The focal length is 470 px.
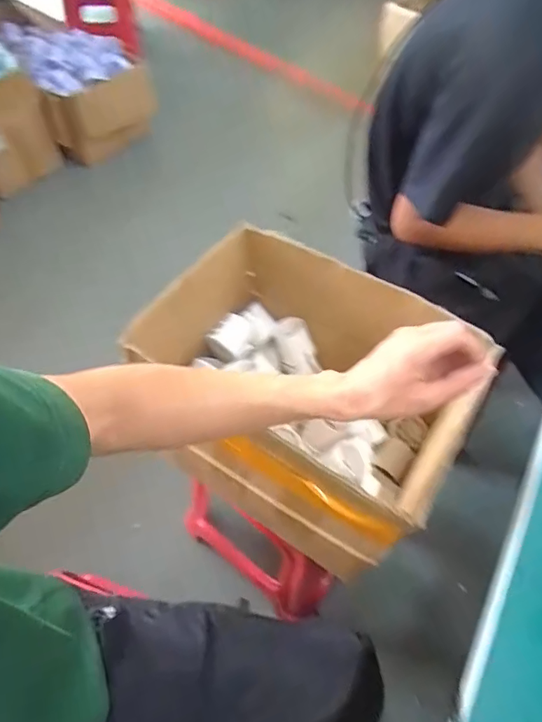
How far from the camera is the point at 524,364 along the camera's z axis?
2.691 ft

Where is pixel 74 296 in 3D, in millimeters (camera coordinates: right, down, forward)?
(-766, -250, 1821)

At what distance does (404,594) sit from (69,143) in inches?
68.77

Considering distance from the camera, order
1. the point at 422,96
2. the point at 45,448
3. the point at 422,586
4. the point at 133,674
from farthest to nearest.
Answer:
the point at 422,586 > the point at 422,96 > the point at 133,674 > the point at 45,448

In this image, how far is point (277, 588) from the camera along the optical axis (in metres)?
0.910

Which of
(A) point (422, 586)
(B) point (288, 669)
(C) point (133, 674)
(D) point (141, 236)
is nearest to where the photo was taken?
(C) point (133, 674)

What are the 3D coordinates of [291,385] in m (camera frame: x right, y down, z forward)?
(0.019, 0.023, 0.424)

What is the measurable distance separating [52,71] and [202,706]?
6.079 ft

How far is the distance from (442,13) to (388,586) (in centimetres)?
106.5

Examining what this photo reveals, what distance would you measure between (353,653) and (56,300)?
1657 millimetres

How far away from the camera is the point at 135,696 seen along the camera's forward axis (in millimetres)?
458

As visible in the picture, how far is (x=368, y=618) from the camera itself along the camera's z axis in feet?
3.395

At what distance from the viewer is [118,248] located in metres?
1.759

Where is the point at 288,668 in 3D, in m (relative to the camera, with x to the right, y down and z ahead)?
(0.019, 0.334, 0.507)

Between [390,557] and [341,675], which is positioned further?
[390,557]

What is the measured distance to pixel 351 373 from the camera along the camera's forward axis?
43.8 centimetres

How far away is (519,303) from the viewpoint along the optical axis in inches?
31.16

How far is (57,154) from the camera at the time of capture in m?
1.676

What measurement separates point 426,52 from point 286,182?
3.450ft

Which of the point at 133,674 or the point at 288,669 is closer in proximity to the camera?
the point at 133,674

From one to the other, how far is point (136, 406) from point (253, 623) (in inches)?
13.47

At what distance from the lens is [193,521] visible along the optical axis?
99.9cm

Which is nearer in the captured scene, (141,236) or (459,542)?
(459,542)
